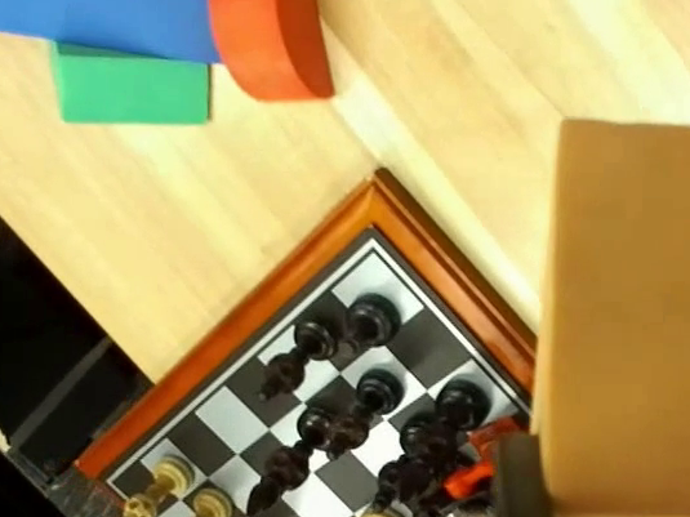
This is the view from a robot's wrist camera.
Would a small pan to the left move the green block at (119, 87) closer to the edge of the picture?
No.
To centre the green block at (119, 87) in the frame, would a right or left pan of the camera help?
Left.
